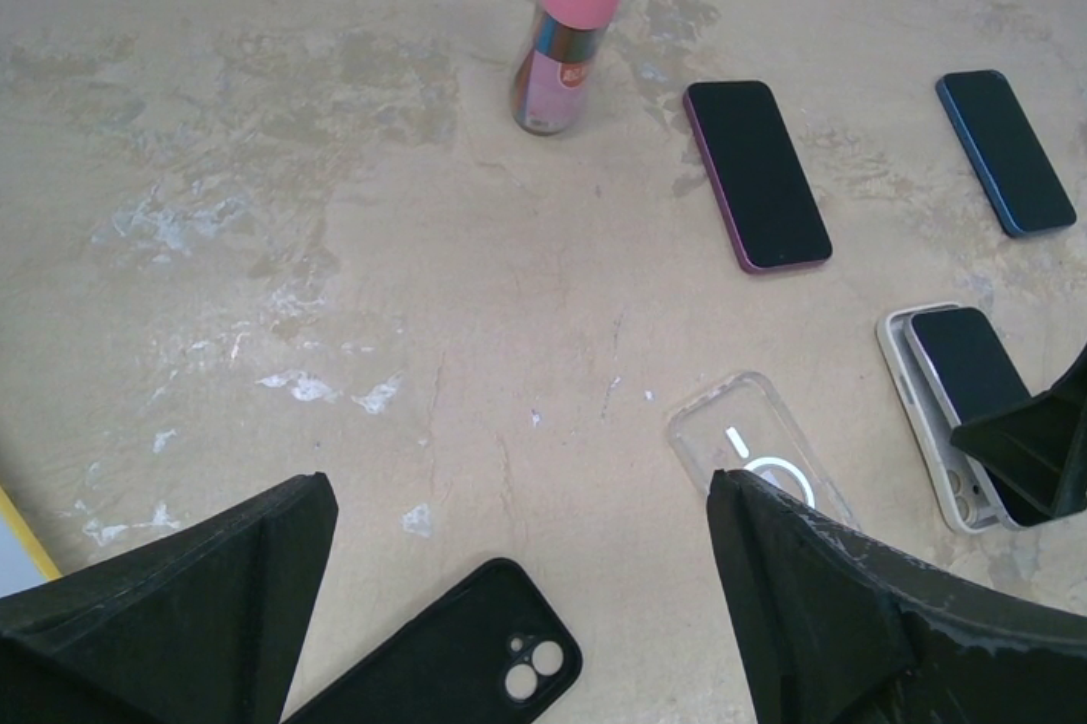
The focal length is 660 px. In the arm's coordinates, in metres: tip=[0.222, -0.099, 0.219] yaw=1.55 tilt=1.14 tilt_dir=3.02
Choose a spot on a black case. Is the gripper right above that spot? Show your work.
Black case: pixel (424, 688)
Going straight down, the gripper lands at: (449, 537)
Offset right in the picture: about -0.009 m
Offset up in the picture: about -0.071 m
Picture right, in the arm's axes = (cos(yaw), sin(yaw)) = (cos(1.55), sin(1.55)) = (0.021, 1.000)
Picture up, in the arm's axes = (-sin(yaw), cos(yaw)) = (-1.000, 0.021)
Move = offset right * picture right + offset up * picture up = -0.009 * (0.021, 1.000) + (-0.071) * (-1.000, 0.021) = (0.071, -0.010) m
Target = tip + move = (0.222, -0.099) + (0.071, -0.010) = (0.293, -0.109) m
Distance to move = sqrt(0.071^2 + (-0.010)^2) = 0.072 m
Lined up (within 0.02 m)? 0.072 >= 0.02, so no
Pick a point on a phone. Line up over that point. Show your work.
Phone: pixel (749, 153)
Going straight down, the gripper lands at: (449, 537)
Offset right in the picture: about 0.190 m
Offset up in the picture: about 0.260 m
Picture right, in the arm's axes = (cos(yaw), sin(yaw)) = (cos(1.55), sin(1.55)) = (0.021, 1.000)
Picture up, in the arm's axes = (-sin(yaw), cos(yaw)) = (-1.000, 0.021)
Move = offset right * picture right + offset up * picture up = 0.190 * (0.021, 1.000) + 0.260 * (-1.000, 0.021) = (-0.256, 0.195) m
Target = tip + move = (0.222, -0.099) + (-0.256, 0.195) = (-0.034, 0.096) m
Distance to move = sqrt((-0.256)^2 + 0.195^2) = 0.322 m
Lined up before moving (within 0.02 m)? 0.322 >= 0.02, so no
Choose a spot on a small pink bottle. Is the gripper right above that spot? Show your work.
Small pink bottle: pixel (550, 75)
Going straight down, the gripper lands at: (449, 537)
Offset right in the picture: about 0.039 m
Offset up in the picture: about 0.254 m
Picture right, in the arm's axes = (cos(yaw), sin(yaw)) = (cos(1.55), sin(1.55)) = (0.021, 1.000)
Picture up, in the arm's axes = (-sin(yaw), cos(yaw)) = (-1.000, 0.021)
Move = offset right * picture right + offset up * picture up = 0.039 * (0.021, 1.000) + 0.254 * (-1.000, 0.021) = (-0.253, 0.044) m
Target = tip + move = (0.222, -0.099) + (-0.253, 0.044) = (-0.031, -0.055) m
Distance to move = sqrt((-0.253)^2 + 0.044^2) = 0.257 m
Lined up (within 0.02 m)? 0.257 >= 0.02, so no
